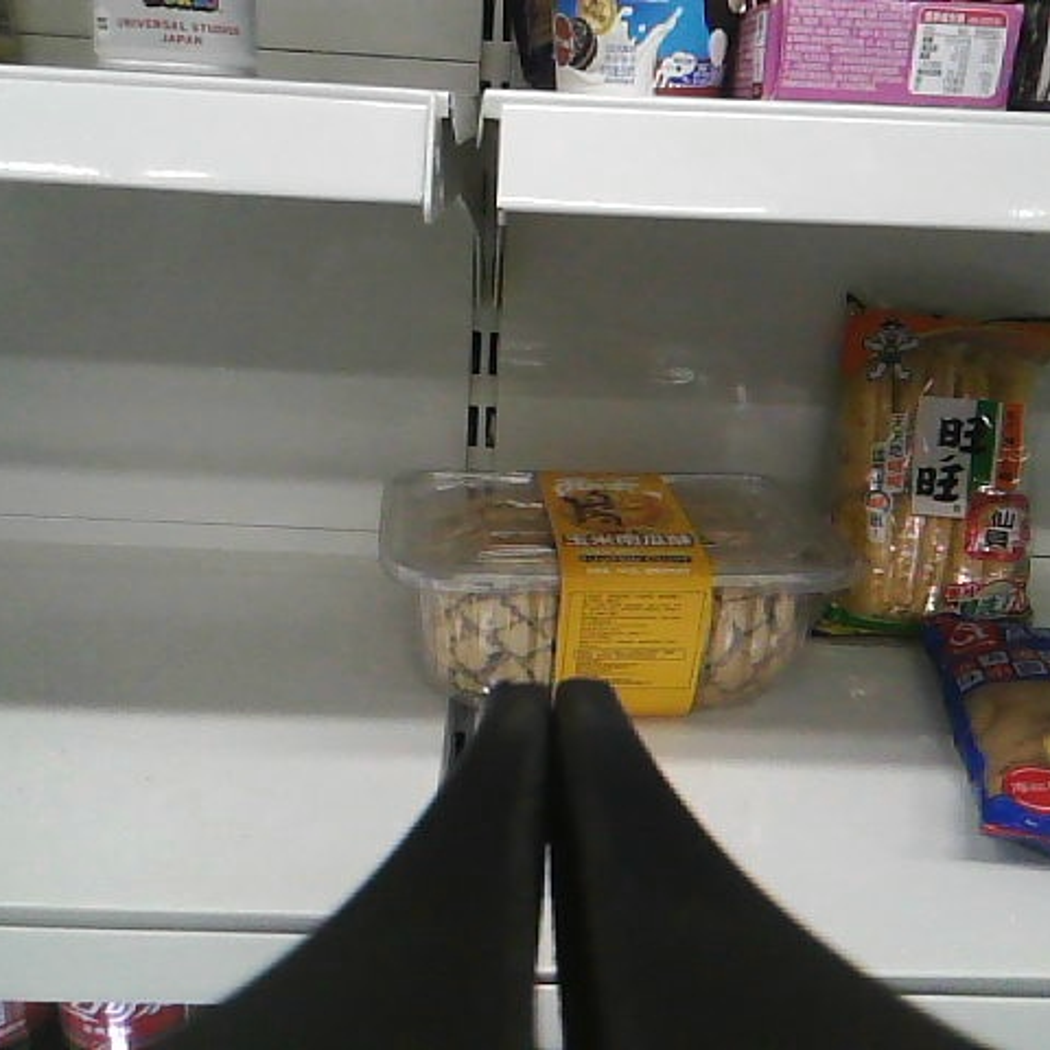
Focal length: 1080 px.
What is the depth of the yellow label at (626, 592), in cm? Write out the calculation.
Actual size ≈ 7.1 cm
Edges: (560, 598), (711, 585)
Size in the image = sqrt((711 - 560)^2 + (598 - 585)^2) = 152 px
Depth = focal length * actual size / size in the image = 1080 * 7.1 / 152 = 50.4 cm
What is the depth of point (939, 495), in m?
0.636
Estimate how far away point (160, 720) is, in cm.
53.0
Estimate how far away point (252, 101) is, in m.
0.303
